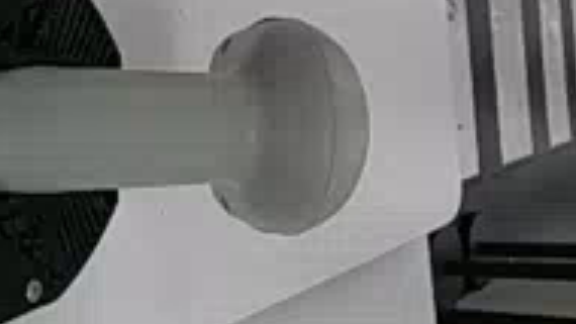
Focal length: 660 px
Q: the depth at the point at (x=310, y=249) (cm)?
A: Depth: 45.3 cm.
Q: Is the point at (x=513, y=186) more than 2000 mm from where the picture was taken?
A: yes
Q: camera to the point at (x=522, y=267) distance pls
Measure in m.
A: The camera is 2.251 m from the point at (x=522, y=267).
